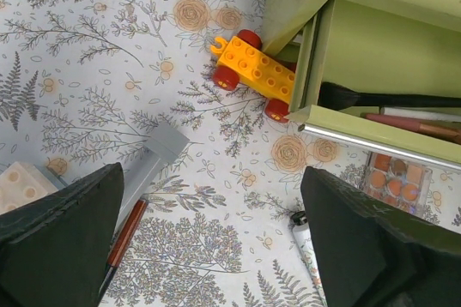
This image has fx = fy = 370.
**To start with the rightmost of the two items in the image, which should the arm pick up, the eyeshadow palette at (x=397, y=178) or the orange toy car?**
The eyeshadow palette

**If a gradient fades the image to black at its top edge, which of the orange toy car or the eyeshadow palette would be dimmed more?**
The orange toy car

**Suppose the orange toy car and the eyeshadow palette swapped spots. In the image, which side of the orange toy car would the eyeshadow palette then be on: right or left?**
Left

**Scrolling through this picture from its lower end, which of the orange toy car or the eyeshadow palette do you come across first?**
The eyeshadow palette

